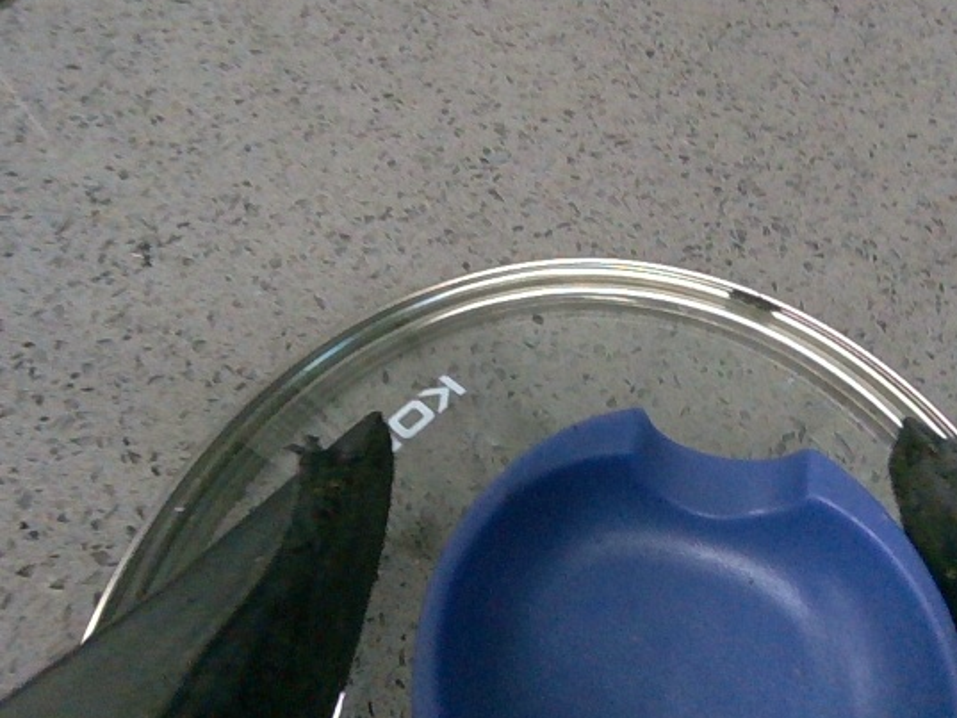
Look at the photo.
**Depth to the blue knob at [697, 585], please. (Unit: centimetres) A rough figure will do. Answer in a sentence.**
From the viewpoint of this photo, the blue knob at [697, 585] is 8cm away.

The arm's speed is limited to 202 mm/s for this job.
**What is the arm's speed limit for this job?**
202 mm/s

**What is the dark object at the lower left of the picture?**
A gripper finger

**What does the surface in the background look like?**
Grey, speckled countertop

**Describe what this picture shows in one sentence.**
Two dark gripper fingers are positioned around a round blue piece on a clear, round, glass-like lid resting on a speckled grey surface.

